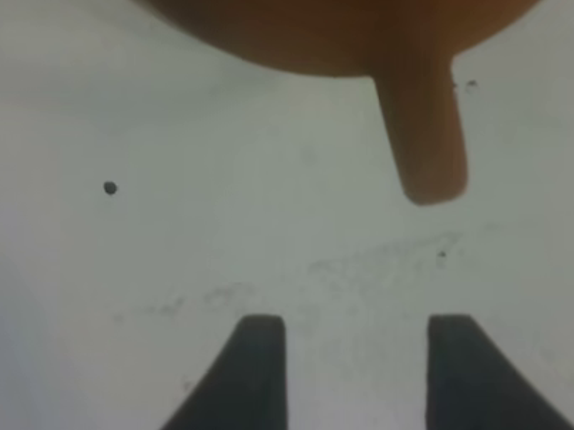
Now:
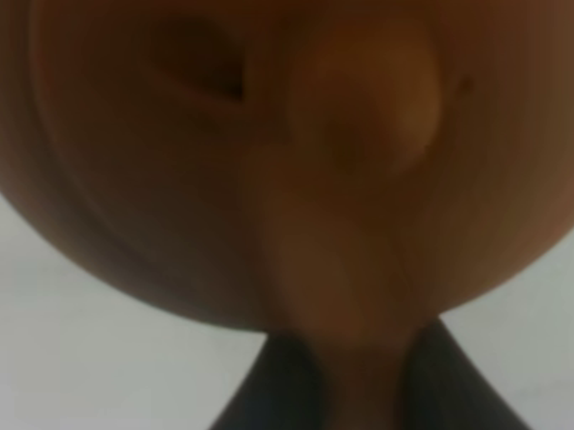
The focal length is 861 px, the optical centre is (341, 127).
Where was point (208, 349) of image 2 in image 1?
[295, 164]
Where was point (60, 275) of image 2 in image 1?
[161, 100]
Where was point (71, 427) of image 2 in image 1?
[185, 241]
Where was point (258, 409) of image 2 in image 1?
on the gripper
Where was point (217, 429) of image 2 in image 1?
on the gripper
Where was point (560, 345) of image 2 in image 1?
out of view
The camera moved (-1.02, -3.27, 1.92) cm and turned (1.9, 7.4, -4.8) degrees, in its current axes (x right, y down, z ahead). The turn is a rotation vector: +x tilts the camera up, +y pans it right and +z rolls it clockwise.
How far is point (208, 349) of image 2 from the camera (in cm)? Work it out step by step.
Match in image 1: (295, 164)
Lens distortion: small
Without the rotation = (295, 164) rotated by (-1.9, -7.4, 4.8) degrees = (178, 185)
Shift in y = 185 - 349 = -164 px
Pixels from centre = 185 - 127 = 58 px
Depth = (focal length × move down - pixels from centre × move ahead) / shift = (861 × (-3.27) - 58 × 1.92) / (-164) = (-2815.47 - 111.36) / (-164) = -2926.83 / (-164) = 17.8 cm
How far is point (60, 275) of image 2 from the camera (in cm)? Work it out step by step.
Match in image 1: (161, 100)
Lens distortion: small
Without the rotation = (161, 100) rotated by (-1.9, -7.4, 4.8) degrees = (43, 108)
Shift in y = 108 - 275 = -167 px
Pixels from centre = 108 - 127 = -19 px
Depth = (focal length × move down - pixels from centre × move ahead) / shift = (861 × (-3.27) - (-19) × 1.92) / (-167) = (-2815.47 - (-36.48)) / (-167) = -2778.99 / (-167) = 16.6 cm
